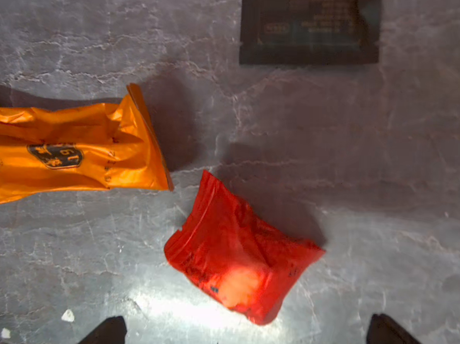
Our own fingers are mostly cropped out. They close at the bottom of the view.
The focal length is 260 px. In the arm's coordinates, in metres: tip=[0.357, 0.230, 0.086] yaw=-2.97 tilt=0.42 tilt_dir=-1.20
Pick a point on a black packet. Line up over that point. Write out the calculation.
Black packet: pixel (310, 0)
Where the gripper would land: (250, 291)
Gap right in the picture ≈ 0.032 m
Gap up in the picture ≈ 0.148 m
Picture right, in the arm's axes = (cos(yaw), sin(yaw)) = (cos(-2.97), sin(-2.97)) = (-0.985, -0.171)
Picture up, in the arm's axes = (-sin(yaw), cos(yaw)) = (0.171, -0.985)
Move = gap right × picture right + gap up × picture up = 0.032 × (-0.985, -0.171) + 0.148 × (0.171, -0.985) = (-0.006, -0.151) m
New position = tip + move = (0.357, 0.230) + (-0.006, -0.151) = (0.351, 0.079) m
Length of the move = √((-0.006)² + (-0.151)²) = 0.151 m
Lined up already (within 0.02 m)? 0.151 ≥ 0.02, so no
